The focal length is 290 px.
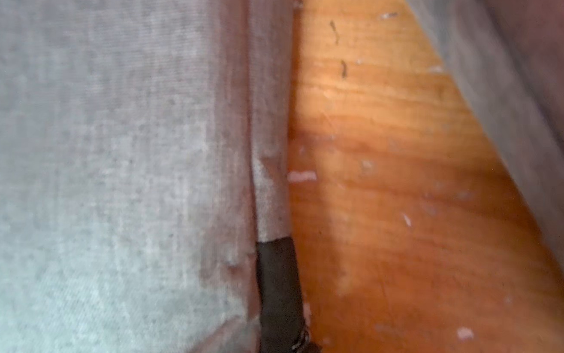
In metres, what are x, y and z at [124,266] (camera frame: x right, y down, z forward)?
(-0.040, 0.022, 0.075)

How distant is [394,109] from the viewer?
0.295 feet

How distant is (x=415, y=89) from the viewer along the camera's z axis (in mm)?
89

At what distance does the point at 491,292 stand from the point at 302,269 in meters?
0.058

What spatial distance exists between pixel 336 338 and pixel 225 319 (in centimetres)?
3.7

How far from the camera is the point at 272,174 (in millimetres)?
92

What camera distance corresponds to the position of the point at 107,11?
79 mm

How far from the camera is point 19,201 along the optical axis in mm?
78

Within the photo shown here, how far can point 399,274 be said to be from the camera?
87 mm

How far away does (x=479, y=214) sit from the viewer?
0.270 feet

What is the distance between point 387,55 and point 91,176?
90 mm

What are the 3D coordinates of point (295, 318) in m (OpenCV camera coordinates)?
(0.004, 0.042, 0.087)

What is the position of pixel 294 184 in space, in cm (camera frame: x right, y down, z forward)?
(0.4, 0.3, 9.5)

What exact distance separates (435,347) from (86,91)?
4.69 inches

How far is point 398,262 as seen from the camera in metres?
0.087

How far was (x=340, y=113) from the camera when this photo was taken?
0.094 metres

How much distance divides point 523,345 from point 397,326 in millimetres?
36

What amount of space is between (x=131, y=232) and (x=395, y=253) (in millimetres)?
76

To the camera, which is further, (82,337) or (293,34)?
(293,34)
